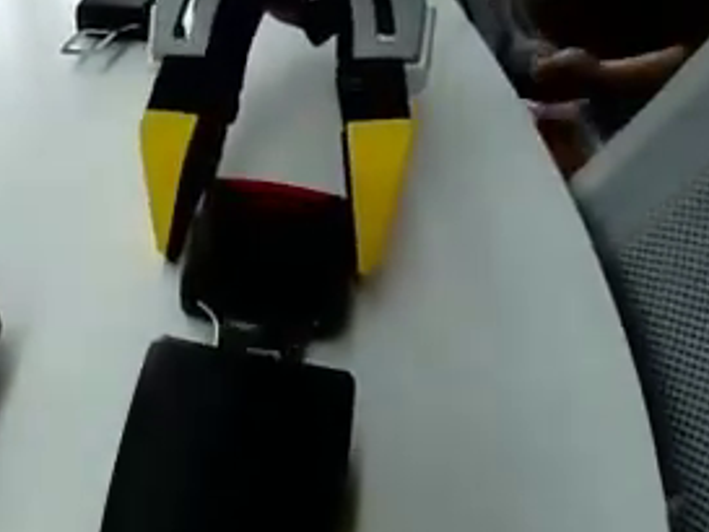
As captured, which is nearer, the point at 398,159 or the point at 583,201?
the point at 398,159

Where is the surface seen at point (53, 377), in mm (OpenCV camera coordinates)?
(-82, 30, 132)

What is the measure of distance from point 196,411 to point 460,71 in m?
0.271

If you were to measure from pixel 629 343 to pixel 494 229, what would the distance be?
0.267ft

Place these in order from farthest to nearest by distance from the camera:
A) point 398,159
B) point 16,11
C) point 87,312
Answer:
point 16,11
point 398,159
point 87,312

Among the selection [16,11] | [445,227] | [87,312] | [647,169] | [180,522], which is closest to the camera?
[180,522]

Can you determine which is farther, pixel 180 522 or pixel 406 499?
pixel 406 499

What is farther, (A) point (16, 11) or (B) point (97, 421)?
(A) point (16, 11)

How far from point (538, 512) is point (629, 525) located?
3.8cm

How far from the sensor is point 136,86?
233 mm

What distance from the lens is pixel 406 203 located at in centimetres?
21.6

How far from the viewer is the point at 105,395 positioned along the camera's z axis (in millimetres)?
133

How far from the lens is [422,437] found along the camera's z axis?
151 mm

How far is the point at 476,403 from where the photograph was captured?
0.535 ft

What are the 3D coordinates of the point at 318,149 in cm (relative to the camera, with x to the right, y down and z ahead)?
(-1.4, -4.8, 22.6)

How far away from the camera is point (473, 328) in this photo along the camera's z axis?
182 mm

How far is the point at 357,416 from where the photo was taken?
150 mm

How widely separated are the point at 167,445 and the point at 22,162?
146 mm

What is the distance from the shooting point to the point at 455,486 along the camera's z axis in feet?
0.469

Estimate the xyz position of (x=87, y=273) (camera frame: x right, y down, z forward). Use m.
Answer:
(-0.083, 0.001, 0.158)

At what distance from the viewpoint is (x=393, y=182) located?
0.556ft

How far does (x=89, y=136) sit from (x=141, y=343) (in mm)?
106

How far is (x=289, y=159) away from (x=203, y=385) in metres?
0.125
